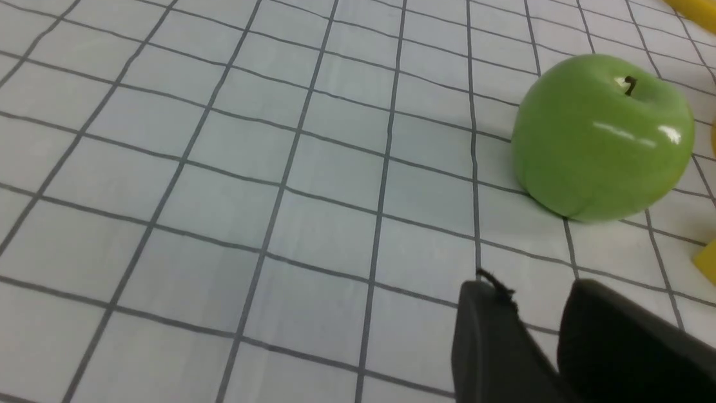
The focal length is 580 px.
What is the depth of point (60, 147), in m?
0.26
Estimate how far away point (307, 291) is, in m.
0.23
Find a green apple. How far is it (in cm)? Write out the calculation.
Pixel: (600, 137)
Opposite edges: (559, 215), (641, 68)
Span in pixels = sqrt((641 - 559)**2 + (215 - 68)**2) = 168 px
Actual span ~ 7.9 cm
Distance from the camera = focal length * actual span / span in pixels = 580 * 7.9 / 168 = 27.3 cm
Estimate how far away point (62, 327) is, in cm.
20.4
